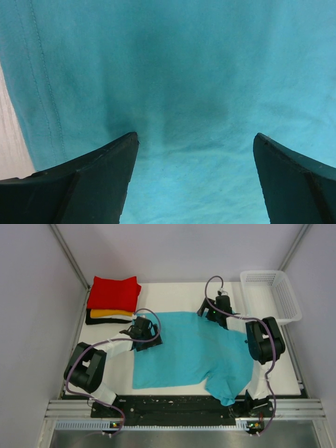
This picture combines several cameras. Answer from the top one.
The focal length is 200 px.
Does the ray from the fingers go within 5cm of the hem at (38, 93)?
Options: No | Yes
No

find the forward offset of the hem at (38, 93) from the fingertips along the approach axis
6mm

